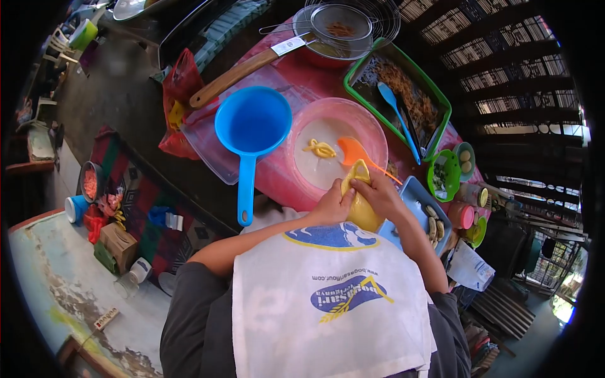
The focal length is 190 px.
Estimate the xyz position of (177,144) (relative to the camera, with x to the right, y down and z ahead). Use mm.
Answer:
(-335, -128, 438)

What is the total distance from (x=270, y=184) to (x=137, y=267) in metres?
1.490

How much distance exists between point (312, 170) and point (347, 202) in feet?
0.592

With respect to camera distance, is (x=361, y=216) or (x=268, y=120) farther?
(x=268, y=120)

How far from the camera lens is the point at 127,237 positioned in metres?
1.054

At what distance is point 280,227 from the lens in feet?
0.941

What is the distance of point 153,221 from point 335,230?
4.597 feet

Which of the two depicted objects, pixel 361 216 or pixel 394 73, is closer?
pixel 361 216

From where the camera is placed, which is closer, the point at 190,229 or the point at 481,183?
the point at 481,183

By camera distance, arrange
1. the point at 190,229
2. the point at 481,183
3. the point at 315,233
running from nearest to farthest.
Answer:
1. the point at 315,233
2. the point at 481,183
3. the point at 190,229

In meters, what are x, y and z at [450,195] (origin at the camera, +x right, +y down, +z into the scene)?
(0.482, 0.012, 0.487)

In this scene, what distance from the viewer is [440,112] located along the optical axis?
502 mm

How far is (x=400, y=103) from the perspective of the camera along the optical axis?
0.481m

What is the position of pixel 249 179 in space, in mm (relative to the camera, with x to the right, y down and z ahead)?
(-86, -20, 319)

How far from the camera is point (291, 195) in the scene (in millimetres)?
467

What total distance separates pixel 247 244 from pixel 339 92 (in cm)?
46.3

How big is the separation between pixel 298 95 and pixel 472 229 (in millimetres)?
831

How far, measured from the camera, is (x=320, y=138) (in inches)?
18.63

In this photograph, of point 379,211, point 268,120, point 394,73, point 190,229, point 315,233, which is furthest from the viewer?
point 190,229

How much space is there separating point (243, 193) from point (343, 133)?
30.4 centimetres

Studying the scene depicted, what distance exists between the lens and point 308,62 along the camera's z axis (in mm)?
449

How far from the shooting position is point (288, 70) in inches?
17.59

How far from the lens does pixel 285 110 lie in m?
0.349
